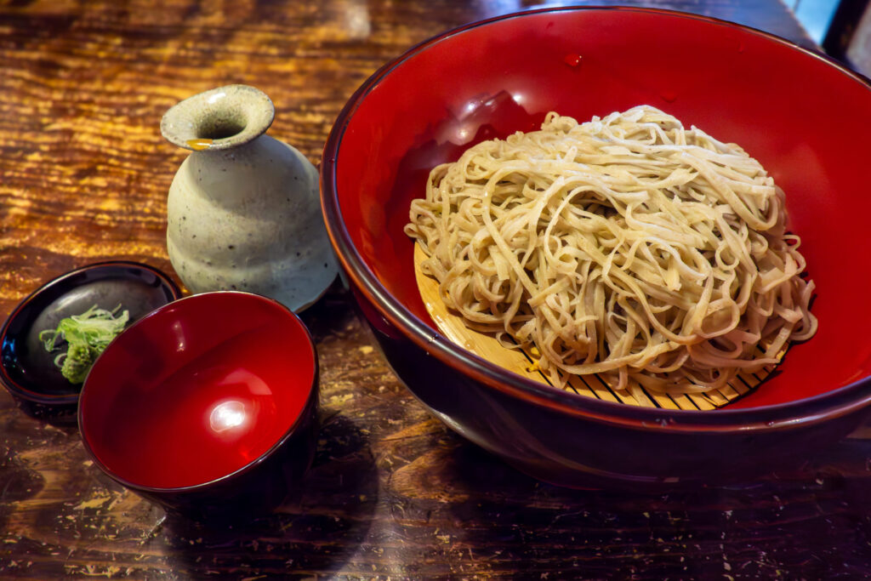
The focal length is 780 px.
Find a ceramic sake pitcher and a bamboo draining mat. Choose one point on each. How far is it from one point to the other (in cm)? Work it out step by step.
Ceramic sake pitcher: at (244, 203), depth ≈ 33.6 cm
Bamboo draining mat: at (577, 382), depth ≈ 28.9 cm
Difference in the image plane ≈ 15.3 cm
Depth difference = 33.6 − 28.9 = 4.7 cm
Total distance = √(difference in the image plane² + depth difference²) = √(15.3² + 4.7²) = 16.0 cm
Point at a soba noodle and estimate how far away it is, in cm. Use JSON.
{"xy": [618, 252], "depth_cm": 29.5}
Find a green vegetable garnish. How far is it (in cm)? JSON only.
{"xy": [83, 339], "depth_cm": 32.2}
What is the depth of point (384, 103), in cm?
32.3
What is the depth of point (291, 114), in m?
0.473
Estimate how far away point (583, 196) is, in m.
0.308
